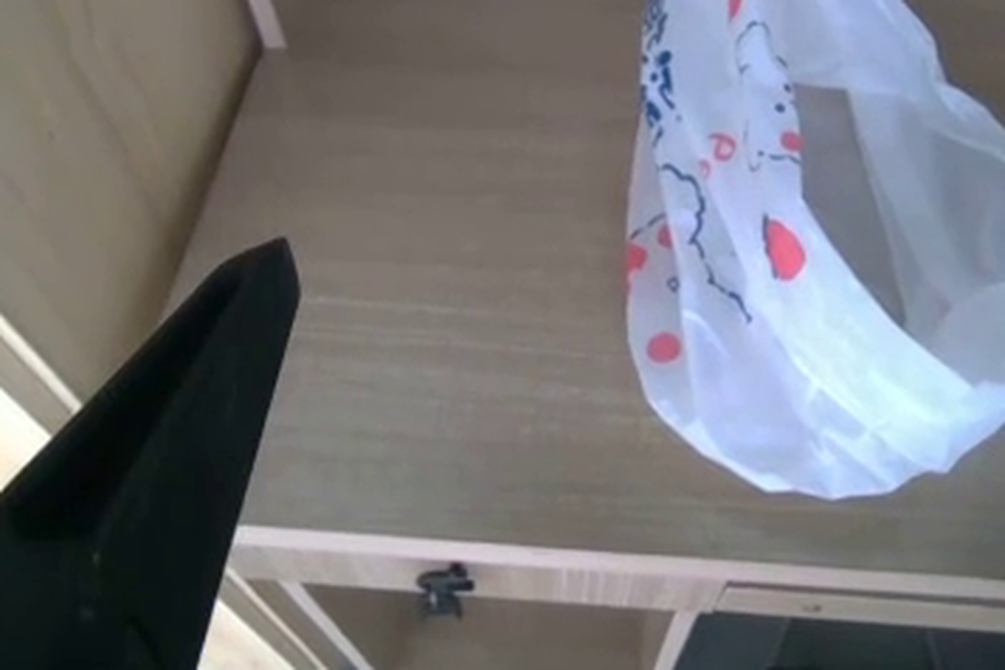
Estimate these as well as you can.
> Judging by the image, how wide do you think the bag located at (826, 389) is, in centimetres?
27.0cm
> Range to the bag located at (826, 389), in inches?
I'd say 15.8in.
